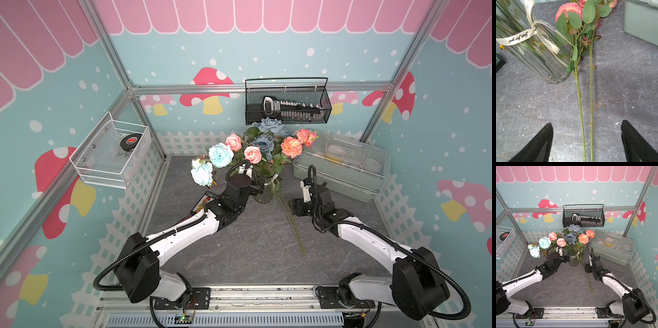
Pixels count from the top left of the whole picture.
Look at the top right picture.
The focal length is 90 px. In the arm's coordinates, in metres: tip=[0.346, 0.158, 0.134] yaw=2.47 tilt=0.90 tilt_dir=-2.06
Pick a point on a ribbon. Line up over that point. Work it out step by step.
Ribbon: at (523, 36)
Going straight down, the gripper lands at: (597, 125)
Error right in the picture ≈ -0.089 m
Error up in the picture ≈ 0.113 m
Picture right, in the arm's axes = (cos(yaw), sin(yaw)) = (cos(2.47), sin(2.47)) = (-0.783, 0.622)
Picture up, in the arm's axes = (-sin(yaw), cos(yaw)) = (-0.622, -0.783)
Move = error right × picture right + error up × picture up = -0.089 × (-0.783, 0.622) + 0.113 × (-0.622, -0.783) = (-0.001, -0.144) m
Goal = tip + move = (0.346, 0.158) + (-0.001, -0.144) = (0.345, 0.014) m
Length of the move = √((-0.001)² + (-0.144)²) = 0.144 m
Lined up already (within 0.02 m)? 0.144 ≥ 0.02, so no
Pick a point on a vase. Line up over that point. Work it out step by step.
Vase: at (536, 59)
Going straight down, the gripper lands at: (597, 125)
Error right in the picture ≈ -0.105 m
Error up in the picture ≈ 0.109 m
Picture right, in the arm's axes = (cos(yaw), sin(yaw)) = (cos(2.47), sin(2.47)) = (-0.783, 0.622)
Picture up, in the arm's axes = (-sin(yaw), cos(yaw)) = (-0.622, -0.783)
Move = error right × picture right + error up × picture up = -0.105 × (-0.783, 0.622) + 0.109 × (-0.622, -0.783) = (0.014, -0.151) m
Goal = tip + move = (0.346, 0.158) + (0.014, -0.151) = (0.360, 0.007) m
Length of the move = √(0.014² + (-0.151)²) = 0.152 m
Lined up already (within 0.02 m)? 0.152 ≥ 0.02, so no
